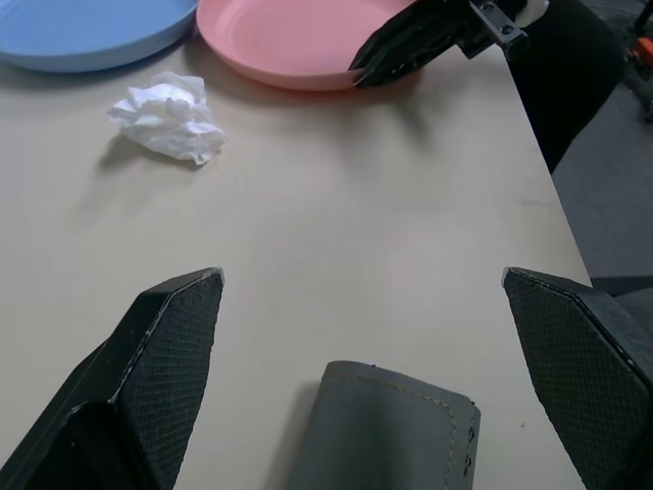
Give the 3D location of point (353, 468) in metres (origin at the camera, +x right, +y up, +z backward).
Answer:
(0.008, -0.071, -0.127)

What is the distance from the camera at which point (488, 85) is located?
0.29m

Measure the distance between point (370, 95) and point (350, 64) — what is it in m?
0.03

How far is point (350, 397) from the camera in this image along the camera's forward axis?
140mm

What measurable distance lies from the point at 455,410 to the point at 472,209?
0.413ft

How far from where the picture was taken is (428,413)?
134 millimetres

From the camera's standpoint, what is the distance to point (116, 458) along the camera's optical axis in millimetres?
58

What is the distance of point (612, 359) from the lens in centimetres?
6.2

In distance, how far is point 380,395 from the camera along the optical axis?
139 millimetres

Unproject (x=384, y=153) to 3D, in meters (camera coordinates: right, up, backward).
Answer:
(0.035, 0.057, -0.250)

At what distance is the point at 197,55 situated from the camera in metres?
0.31

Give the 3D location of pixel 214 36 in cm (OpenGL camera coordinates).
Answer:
(-8.7, 16.1, -30.7)

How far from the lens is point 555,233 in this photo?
0.716 ft

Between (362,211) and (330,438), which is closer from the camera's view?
(330,438)

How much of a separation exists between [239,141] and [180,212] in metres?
0.06

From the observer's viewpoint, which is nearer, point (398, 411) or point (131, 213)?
point (398, 411)

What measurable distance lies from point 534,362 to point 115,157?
0.837 feet

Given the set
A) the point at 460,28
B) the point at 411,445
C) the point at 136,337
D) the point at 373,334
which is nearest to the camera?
the point at 136,337

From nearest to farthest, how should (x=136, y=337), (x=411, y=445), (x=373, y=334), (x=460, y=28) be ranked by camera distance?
(x=136, y=337) → (x=411, y=445) → (x=373, y=334) → (x=460, y=28)

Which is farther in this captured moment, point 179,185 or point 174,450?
point 179,185

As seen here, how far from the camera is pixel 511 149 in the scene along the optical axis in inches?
9.98

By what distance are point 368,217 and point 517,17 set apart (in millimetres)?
162

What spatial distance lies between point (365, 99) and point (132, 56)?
0.577ft
